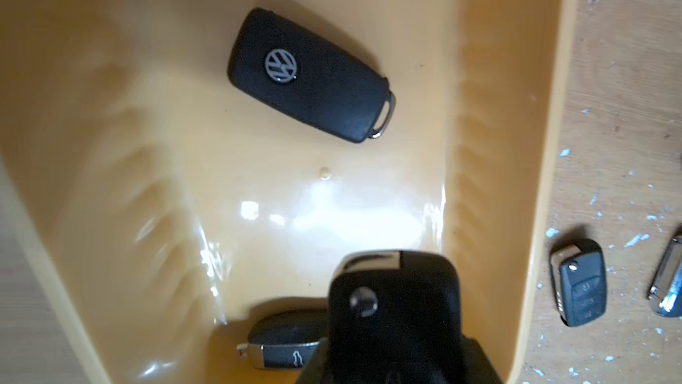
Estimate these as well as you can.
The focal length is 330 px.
- Suppose the black button-faced car key at [578, 270] is moved to where the round silver badge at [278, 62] now sits. Which way does it go in the image, right or left?
a) left b) right
- a
- Dragging the black button-faced car key at [578, 270] to the right in the image: away from the centre or toward the centre?
a) toward the centre b) away from the centre
- b
- Would the black button-faced car key at [578, 270] need a longer hook than the round silver badge to pull it in to the camera?
a) no b) yes
- b
